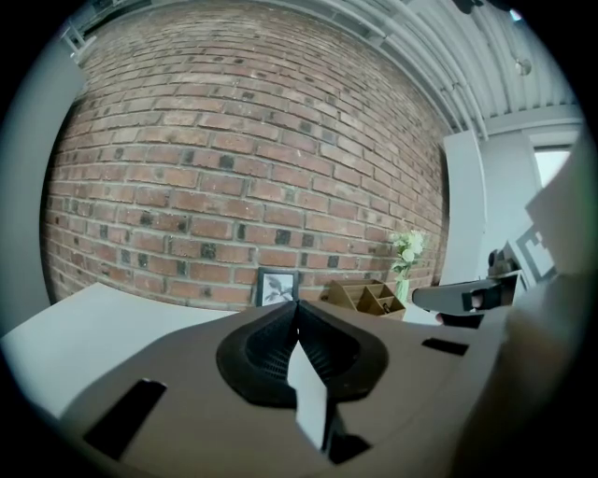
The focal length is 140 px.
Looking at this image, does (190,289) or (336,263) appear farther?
(336,263)

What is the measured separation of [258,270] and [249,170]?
10.33 inches

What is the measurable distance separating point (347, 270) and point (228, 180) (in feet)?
1.501

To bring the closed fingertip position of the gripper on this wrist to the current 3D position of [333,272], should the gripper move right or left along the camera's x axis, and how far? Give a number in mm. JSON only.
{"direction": "right", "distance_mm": 111}

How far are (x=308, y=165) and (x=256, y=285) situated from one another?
0.374 metres

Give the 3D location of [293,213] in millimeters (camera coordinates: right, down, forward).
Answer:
(-9, -63, 387)

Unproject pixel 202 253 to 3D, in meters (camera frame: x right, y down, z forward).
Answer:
(-0.240, 0.045, 0.317)

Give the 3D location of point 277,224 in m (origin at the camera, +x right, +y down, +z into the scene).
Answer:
(-0.054, -0.030, 0.376)

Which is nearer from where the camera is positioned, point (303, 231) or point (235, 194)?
point (235, 194)

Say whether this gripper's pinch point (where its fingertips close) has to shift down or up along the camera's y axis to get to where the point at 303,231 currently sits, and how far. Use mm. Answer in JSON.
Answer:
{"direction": "up", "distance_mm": 67}

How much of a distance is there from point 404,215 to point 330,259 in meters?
0.444

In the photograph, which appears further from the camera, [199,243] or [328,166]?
[328,166]

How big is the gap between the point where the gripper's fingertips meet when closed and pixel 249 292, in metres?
0.309

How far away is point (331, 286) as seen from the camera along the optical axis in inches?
16.88

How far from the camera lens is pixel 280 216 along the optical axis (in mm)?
376

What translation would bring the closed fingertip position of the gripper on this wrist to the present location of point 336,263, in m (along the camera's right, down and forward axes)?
(0.123, 0.039, 0.340)

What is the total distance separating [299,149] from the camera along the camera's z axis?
14.76 inches

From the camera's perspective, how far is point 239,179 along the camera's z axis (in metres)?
0.331

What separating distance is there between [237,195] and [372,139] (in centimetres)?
55.4

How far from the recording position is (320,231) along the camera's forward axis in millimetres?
421

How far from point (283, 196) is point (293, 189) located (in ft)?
0.117

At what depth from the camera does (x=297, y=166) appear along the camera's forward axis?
0.379m

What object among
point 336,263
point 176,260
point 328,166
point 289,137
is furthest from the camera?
point 336,263

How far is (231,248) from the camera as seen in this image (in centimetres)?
34.1

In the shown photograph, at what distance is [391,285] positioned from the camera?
0.571 meters

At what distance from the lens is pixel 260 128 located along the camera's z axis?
1.088 ft

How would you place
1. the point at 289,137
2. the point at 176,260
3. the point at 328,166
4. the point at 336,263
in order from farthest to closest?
the point at 336,263
the point at 328,166
the point at 289,137
the point at 176,260
